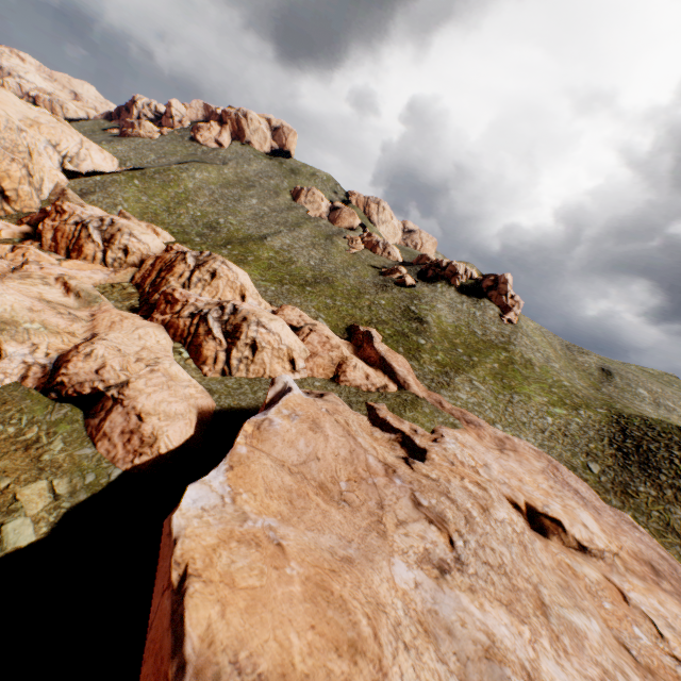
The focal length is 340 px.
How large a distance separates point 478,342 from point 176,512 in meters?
56.2

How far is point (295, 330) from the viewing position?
47406 millimetres

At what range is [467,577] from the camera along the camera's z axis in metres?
16.5

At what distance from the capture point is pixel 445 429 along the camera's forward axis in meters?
35.4

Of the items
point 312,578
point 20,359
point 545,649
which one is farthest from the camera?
point 20,359

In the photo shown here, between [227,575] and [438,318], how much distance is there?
58.4m

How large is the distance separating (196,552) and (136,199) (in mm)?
82298

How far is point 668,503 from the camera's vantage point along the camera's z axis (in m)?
33.5

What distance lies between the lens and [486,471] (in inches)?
1135

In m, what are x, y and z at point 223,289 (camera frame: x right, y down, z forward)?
(-16.54, -7.18, 48.34)

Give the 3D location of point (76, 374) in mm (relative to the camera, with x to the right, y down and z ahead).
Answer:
(-21404, 2713, 27562)

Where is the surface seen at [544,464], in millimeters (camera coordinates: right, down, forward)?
(20253, 12321, 33844)

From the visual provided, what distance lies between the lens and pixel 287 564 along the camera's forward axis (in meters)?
13.3

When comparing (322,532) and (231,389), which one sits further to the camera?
(231,389)

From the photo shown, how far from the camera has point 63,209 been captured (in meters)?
53.2

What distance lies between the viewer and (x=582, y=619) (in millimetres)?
17922

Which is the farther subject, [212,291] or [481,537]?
[212,291]

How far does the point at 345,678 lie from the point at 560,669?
438 inches

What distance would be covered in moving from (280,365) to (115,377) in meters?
16.4

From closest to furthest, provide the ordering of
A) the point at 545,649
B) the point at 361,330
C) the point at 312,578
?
the point at 312,578 < the point at 545,649 < the point at 361,330

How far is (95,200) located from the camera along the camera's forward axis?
224ft

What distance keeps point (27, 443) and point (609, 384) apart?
8555 centimetres
